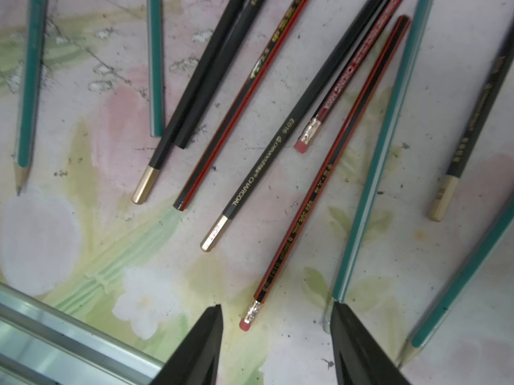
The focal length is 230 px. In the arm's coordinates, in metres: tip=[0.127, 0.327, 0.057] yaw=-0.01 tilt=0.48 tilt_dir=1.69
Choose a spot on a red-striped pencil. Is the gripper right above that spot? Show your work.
Red-striped pencil: pixel (319, 119)
Going straight down, the gripper lands at: (280, 277)
Error right in the picture ≈ 0.021 m
Error up in the picture ≈ 0.088 m
Picture right, in the arm's axes = (cos(yaw), sin(yaw)) = (cos(-0.01), sin(-0.01)) = (1.000, -0.010)
Picture up, in the arm's axes = (-sin(yaw), cos(yaw)) = (0.010, 1.000)
Move = error right · picture right + error up · picture up = 0.021 · (1.000, -0.010) + 0.088 · (0.010, 1.000) = (0.022, 0.088) m
New position = tip + move = (0.127, 0.327) + (0.022, 0.088) = (0.149, 0.415) m
Length of the move = √(0.022² + 0.088²) = 0.091 m
Lined up (within 0.02 m)? 0.091 ≥ 0.02, so no
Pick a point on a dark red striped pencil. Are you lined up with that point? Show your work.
Dark red striped pencil: pixel (401, 27)
Going straight down, the gripper lands at: (280, 277)
Error right in the picture ≈ 0.067 m
Error up in the picture ≈ 0.137 m
Picture right, in the arm's axes = (cos(yaw), sin(yaw)) = (cos(-0.01), sin(-0.01)) = (1.000, -0.010)
Picture up, in the arm's axes = (-sin(yaw), cos(yaw)) = (0.010, 1.000)
Move = error right · picture right + error up · picture up = 0.067 · (1.000, -0.010) + 0.137 · (0.010, 1.000) = (0.068, 0.136) m
New position = tip + move = (0.127, 0.327) + (0.068, 0.136) = (0.195, 0.463) m
Length of the move = √(0.068² + 0.136²) = 0.152 m
Lined up (within 0.02 m)? 0.152 ≥ 0.02, so no
